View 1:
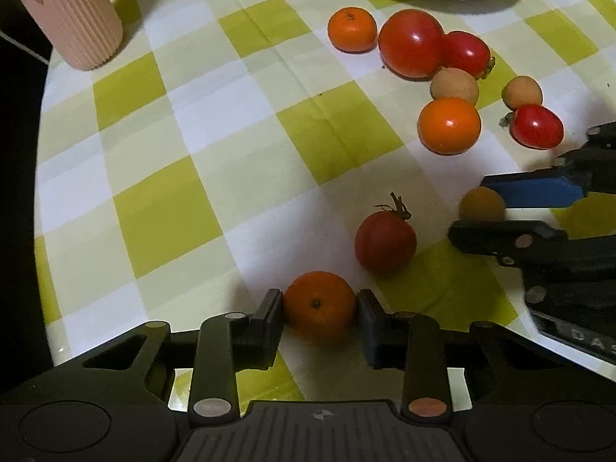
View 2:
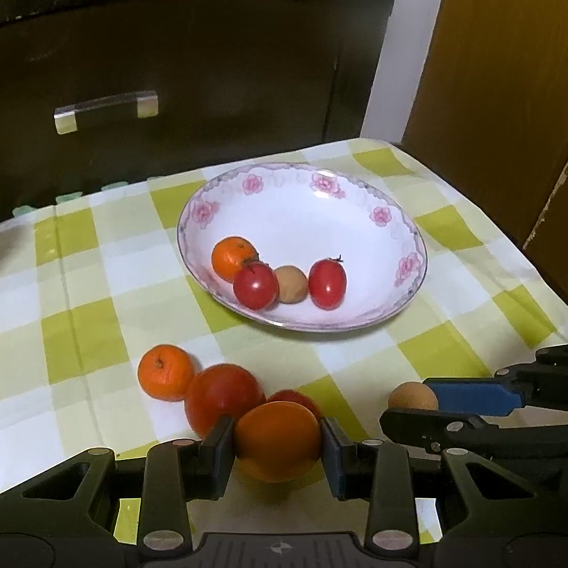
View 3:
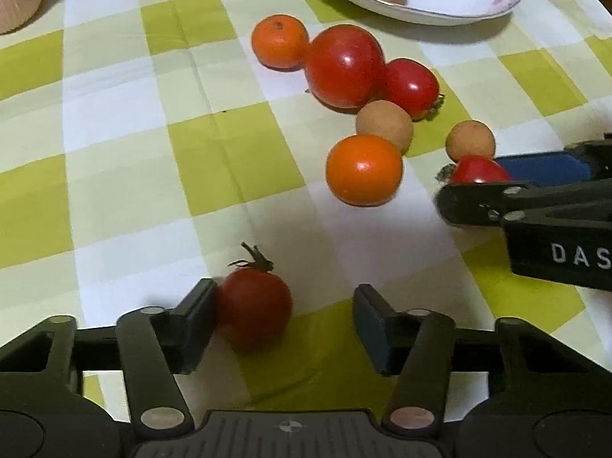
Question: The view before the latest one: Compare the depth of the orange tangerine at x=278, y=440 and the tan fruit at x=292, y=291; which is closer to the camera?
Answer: The orange tangerine, by the look of it.

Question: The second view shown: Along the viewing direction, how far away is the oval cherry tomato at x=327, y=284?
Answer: 9.8 inches or so.

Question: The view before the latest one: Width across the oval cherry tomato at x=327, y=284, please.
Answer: About 1.0 inches.

